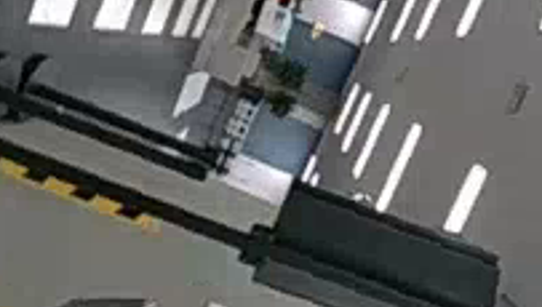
Of the pair the point at (329, 278) and the point at (110, 73), the one farther out is the point at (110, 73).
In this image, the depth of the point at (271, 94) is roughly 13.59 metres.
The distance between the camera and the point at (388, 230) comes out to 1.72 metres.
The camera sees the point at (279, 137) at a depth of 13.66 metres.
The z-distance from the camera to the point at (110, 214) is 2.41 metres.
